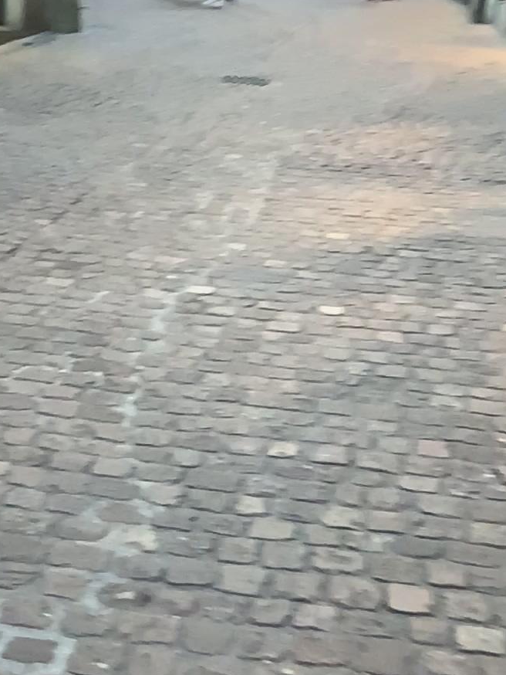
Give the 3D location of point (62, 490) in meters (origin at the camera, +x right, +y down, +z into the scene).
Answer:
(-0.41, 0.33, 2.65)

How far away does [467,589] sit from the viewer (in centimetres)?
235

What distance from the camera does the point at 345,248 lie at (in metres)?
4.79

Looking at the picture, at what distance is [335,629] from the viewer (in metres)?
2.19

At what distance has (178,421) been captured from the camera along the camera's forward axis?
3.07 meters

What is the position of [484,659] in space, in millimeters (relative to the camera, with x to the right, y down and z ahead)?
(400, 555, 2128)

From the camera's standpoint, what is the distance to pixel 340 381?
3414mm

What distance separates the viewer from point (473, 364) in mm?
3607

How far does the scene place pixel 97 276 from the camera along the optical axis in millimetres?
4232

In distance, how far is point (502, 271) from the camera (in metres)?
4.60

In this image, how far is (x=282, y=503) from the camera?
2666 mm
